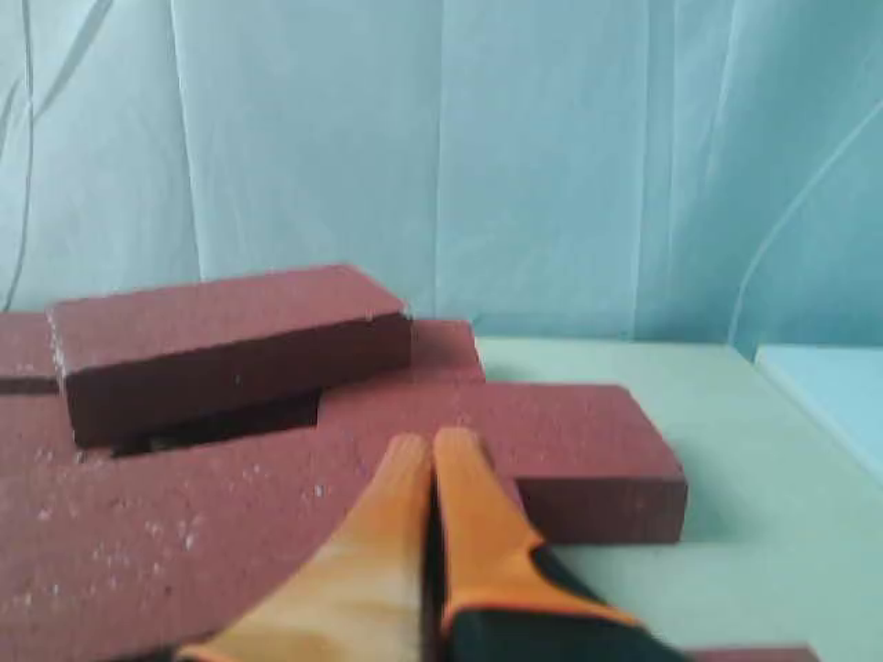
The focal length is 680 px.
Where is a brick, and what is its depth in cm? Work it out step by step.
Location: (152, 359)
Opposite edges: (62, 376), (408, 321)
Size in the image = √((408 − 62)² + (376 − 321)²) = 350 px
Physical size ≈ 22.9 cm
Distance from the camera = focal length × physical size / size in the image = 680 × 22.9 / 350 = 44.5 cm
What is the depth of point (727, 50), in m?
0.658
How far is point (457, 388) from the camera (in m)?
0.508
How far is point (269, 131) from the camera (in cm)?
67.4
